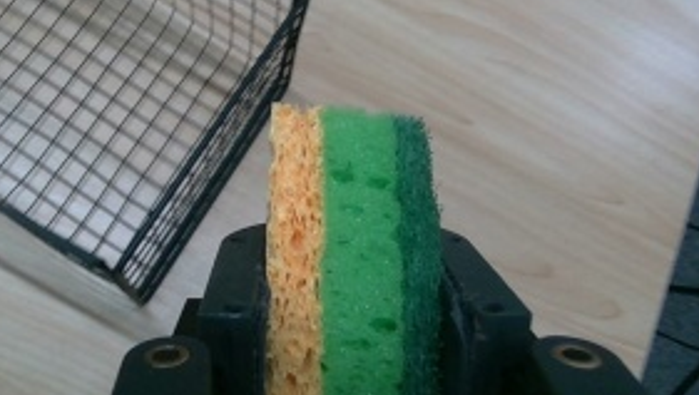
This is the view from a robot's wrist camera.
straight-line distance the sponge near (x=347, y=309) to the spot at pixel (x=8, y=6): 30.0 centimetres
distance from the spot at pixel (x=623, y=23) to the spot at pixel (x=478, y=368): 36.4 centimetres
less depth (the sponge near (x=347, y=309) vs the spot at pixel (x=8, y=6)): The sponge near (x=347, y=309)
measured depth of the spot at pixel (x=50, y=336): 23.1 centimetres
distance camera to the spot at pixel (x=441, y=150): 31.1 centimetres
